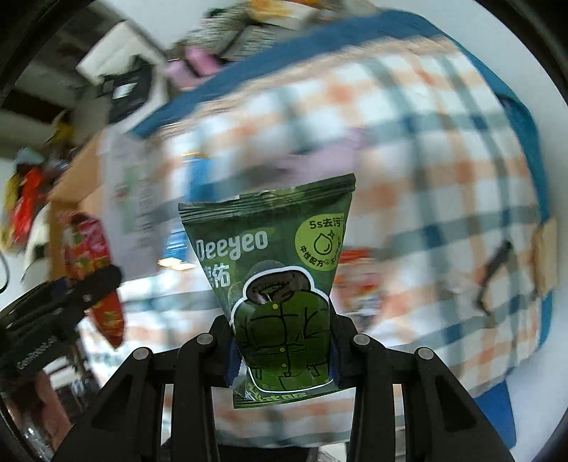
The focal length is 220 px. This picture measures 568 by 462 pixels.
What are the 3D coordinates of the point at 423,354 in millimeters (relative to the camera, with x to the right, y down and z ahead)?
(53, 42, 61)

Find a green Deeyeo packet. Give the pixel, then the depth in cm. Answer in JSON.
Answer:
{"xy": [277, 269], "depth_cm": 7.8}

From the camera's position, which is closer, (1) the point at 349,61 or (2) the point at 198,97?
(1) the point at 349,61

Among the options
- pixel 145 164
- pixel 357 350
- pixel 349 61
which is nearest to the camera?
pixel 357 350

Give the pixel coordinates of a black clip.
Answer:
(493, 269)

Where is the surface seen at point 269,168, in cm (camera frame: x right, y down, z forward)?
(-1.1, -7.0, 20.3)

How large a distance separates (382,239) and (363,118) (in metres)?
0.115

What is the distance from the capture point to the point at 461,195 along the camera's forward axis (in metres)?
0.161

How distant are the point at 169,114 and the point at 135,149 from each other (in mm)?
79

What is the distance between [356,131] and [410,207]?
0.085 metres

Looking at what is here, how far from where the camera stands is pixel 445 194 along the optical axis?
16.5 cm

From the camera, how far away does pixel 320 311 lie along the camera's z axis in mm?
80

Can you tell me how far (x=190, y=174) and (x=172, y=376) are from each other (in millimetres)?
216

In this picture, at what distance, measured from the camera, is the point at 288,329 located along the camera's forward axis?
0.263ft

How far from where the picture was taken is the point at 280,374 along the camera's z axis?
83mm

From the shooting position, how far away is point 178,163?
23.1 cm

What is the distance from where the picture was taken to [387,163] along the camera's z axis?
0.173 meters

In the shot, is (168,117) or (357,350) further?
(168,117)

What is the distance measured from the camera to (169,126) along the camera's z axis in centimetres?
24.0
